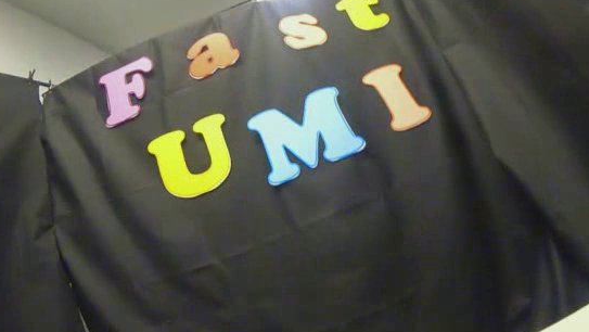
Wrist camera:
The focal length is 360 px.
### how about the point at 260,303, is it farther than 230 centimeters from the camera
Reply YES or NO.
NO

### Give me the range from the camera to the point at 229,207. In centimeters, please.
119.1 centimeters, roughly.

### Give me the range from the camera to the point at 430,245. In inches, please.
The camera is 39.8 inches from the point at 430,245.

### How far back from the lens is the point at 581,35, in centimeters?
About 58.7 centimeters from the camera.

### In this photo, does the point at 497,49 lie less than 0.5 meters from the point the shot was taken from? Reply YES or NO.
NO

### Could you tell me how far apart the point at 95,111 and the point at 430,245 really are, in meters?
Close to 1.573 meters.

